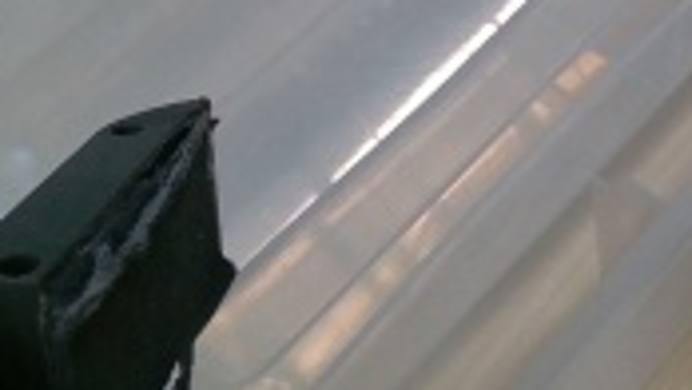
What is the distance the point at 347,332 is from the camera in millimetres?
272

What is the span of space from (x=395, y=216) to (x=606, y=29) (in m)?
0.101

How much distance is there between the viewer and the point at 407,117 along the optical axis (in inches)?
11.86

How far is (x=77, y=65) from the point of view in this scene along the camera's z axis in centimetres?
34.3

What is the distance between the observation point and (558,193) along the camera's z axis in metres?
0.273

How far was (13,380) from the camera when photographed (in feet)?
0.237

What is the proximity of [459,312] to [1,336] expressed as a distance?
203 mm

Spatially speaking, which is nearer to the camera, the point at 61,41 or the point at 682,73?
the point at 682,73

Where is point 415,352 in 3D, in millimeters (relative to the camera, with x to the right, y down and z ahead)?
(22, 46, 262)

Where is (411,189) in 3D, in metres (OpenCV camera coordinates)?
(0.022, -0.002, 0.289)

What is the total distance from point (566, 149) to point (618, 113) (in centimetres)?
2.2

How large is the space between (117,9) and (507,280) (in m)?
0.191

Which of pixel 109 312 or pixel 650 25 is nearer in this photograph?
pixel 109 312

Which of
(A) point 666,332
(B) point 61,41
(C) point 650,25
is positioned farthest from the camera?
(B) point 61,41

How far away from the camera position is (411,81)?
1.007ft

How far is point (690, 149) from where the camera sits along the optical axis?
0.266 m

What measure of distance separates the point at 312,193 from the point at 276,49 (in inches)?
2.44

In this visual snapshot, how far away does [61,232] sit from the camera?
76 millimetres

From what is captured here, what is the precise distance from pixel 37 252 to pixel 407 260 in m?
0.210

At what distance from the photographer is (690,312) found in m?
0.233

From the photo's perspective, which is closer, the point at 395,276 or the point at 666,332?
the point at 666,332

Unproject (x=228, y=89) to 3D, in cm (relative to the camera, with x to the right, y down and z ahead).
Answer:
(-4.2, -3.9, 32.2)

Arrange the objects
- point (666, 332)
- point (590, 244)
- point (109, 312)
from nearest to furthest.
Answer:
point (109, 312) < point (666, 332) < point (590, 244)
